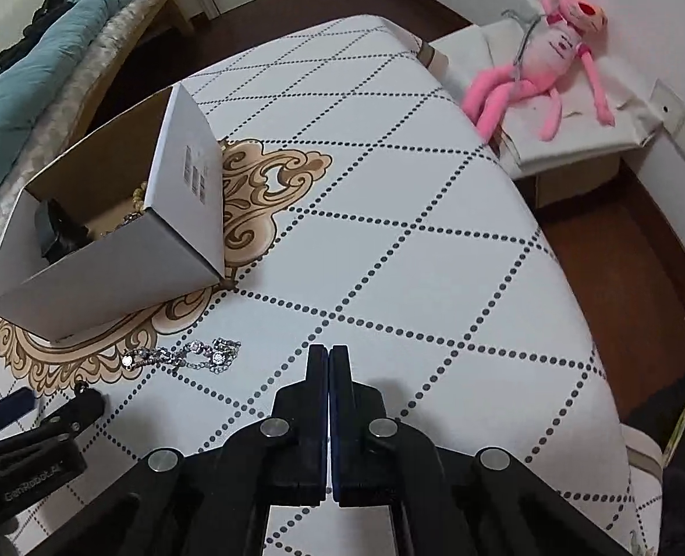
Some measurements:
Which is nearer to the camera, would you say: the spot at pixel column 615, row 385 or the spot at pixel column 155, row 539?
the spot at pixel column 155, row 539

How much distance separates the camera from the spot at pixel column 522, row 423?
130 millimeters

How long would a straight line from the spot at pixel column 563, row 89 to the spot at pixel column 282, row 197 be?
641 millimeters

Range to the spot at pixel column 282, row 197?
215 millimeters

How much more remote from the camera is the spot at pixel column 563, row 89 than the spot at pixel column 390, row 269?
351 millimeters

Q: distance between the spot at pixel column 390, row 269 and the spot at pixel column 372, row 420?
101 millimeters

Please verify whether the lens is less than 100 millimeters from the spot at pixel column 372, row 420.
yep

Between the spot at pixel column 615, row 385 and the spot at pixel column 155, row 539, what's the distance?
675 millimeters

